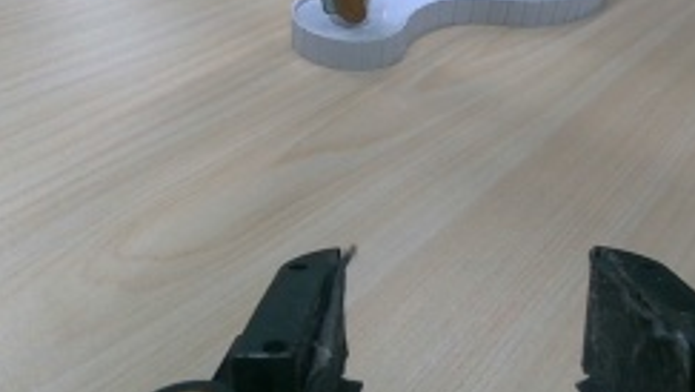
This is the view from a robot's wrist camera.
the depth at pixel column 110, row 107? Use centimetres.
27.3

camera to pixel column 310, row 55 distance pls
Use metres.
0.311

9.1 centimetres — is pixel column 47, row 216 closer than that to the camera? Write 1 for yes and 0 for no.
0

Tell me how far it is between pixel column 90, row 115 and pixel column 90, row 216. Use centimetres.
6.1

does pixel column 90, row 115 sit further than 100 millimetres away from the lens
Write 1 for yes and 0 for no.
1

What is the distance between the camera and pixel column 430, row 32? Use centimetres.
34.3

